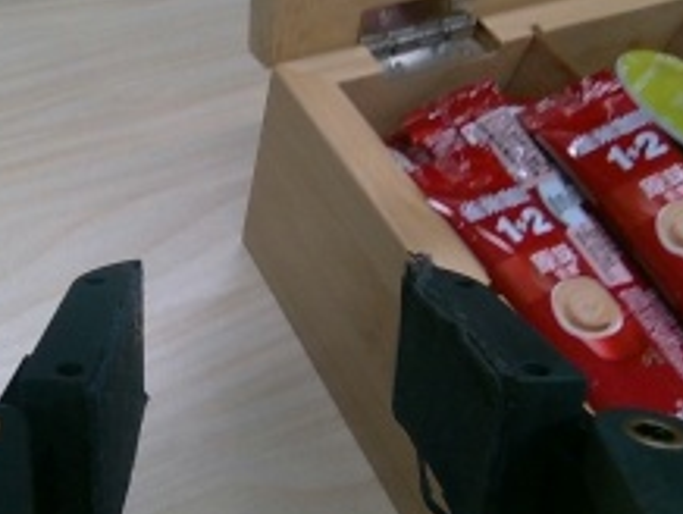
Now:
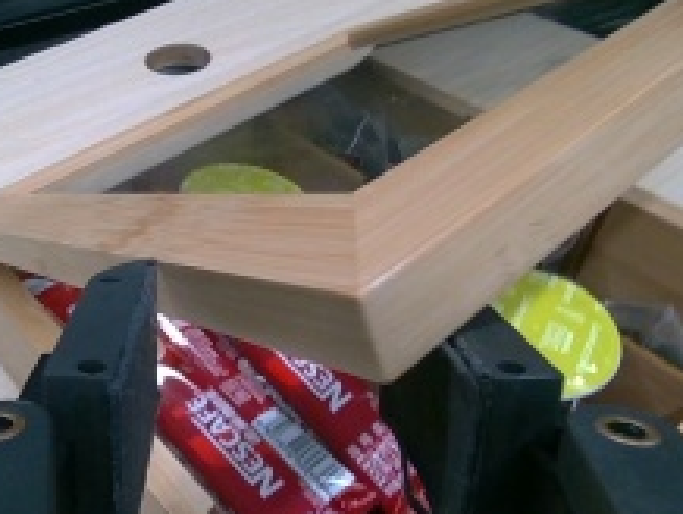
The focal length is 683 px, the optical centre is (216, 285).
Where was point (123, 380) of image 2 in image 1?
on the gripper
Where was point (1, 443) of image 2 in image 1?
on the gripper
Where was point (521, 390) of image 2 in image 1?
on the gripper
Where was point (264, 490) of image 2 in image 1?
out of view
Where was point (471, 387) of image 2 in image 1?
on the gripper
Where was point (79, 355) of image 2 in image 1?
on the gripper
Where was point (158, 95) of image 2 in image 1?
out of view
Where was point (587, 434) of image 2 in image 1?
on the gripper
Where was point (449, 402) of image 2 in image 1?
on the gripper
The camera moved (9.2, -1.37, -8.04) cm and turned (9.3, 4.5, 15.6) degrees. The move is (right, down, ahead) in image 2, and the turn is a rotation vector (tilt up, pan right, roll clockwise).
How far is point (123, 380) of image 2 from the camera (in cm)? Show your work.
Match in image 1: it moves with the camera, so can't triangulate
Depth by eye ≈ 7.7 cm
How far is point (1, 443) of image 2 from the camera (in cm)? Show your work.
Match in image 1: it moves with the camera, so can't triangulate
Depth by eye ≈ 6.7 cm
